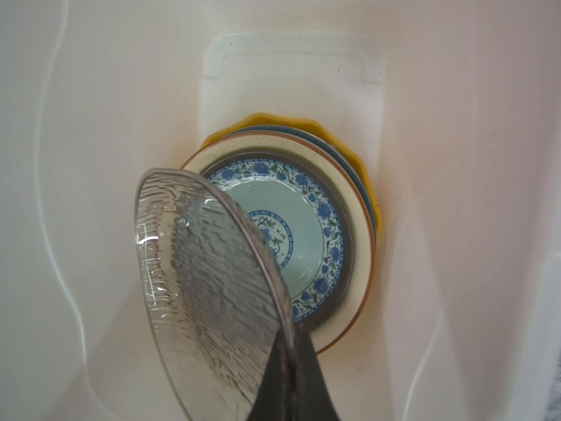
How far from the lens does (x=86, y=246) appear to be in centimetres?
15.9

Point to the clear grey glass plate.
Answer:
(207,291)

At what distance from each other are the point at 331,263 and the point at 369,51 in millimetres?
185

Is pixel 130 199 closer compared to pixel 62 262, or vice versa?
pixel 62 262

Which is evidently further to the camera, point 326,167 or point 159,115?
point 159,115

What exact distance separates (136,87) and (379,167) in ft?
0.714

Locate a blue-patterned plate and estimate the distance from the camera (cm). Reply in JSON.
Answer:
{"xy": [301, 233], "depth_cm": 20.0}

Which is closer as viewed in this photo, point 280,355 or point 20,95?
point 280,355

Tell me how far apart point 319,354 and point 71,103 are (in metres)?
0.237

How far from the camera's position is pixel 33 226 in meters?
0.132

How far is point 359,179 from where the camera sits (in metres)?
0.176

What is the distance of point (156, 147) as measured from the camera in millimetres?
206

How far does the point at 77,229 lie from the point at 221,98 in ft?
0.551

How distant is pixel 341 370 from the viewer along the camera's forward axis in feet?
0.636

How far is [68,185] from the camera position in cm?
14.5

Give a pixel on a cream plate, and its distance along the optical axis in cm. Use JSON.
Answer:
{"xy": [359, 262], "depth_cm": 17.9}

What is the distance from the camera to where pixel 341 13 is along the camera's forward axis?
197 mm

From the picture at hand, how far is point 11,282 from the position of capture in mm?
126

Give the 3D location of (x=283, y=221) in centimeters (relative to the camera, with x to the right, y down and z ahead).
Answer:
(0.3, 0.9, 20.2)

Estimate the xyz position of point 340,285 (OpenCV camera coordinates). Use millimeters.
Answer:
(49, 56, 190)
